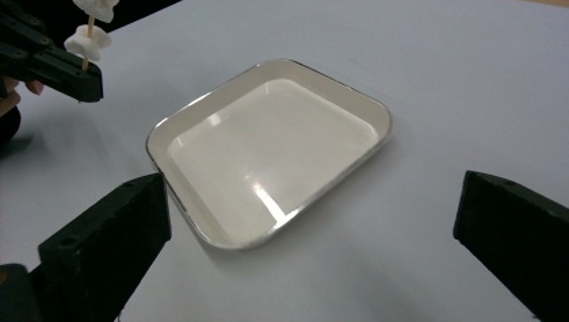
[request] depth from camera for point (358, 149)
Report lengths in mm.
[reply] The distance between the lens and point (358, 149) is 205 millimeters.
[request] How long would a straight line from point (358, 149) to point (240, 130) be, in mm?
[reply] Measured in 3D, the distance from point (358, 149) to point (240, 130) is 98 millimeters.
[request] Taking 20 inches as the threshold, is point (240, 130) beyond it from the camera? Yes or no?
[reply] No.
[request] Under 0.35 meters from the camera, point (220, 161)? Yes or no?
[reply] Yes.
